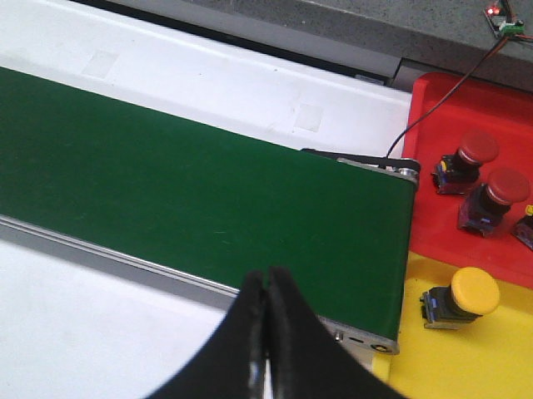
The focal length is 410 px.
Q: How wide should I open the fingers to get around the yellow button seen at <475, 288> (inches)?
A: roughly 1.4 inches
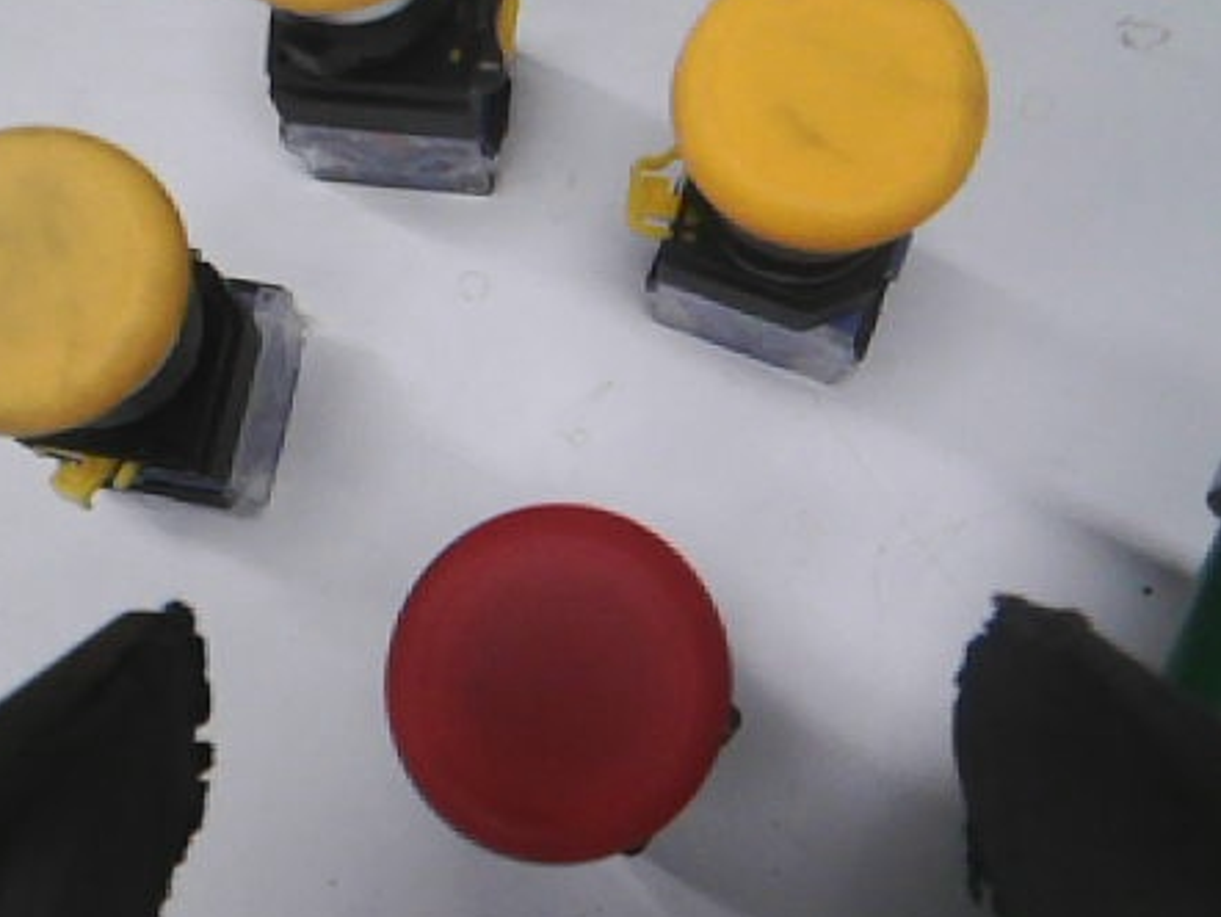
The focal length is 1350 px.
Q: How wide should I open the fingers to get around the red button seen at <559, 653> (inches)?
A: roughly 1.5 inches
